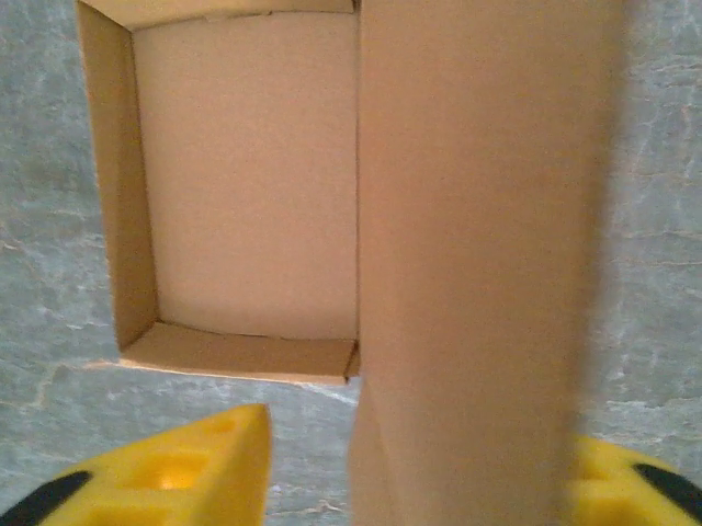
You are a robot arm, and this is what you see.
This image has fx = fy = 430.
To blur out the part of the box at column 239, row 186 for privacy, which half of the image can stay sharp, left or right?
=> Right.
In a left-right mirrored copy of this photo, which side shows the unmarked cardboard at column 223, row 115, right or left?
=> Right.
If the unmarked cardboard at column 223, row 115 were shoved to the left across the picture, would it head toward the middle or the edge?
=> The edge.
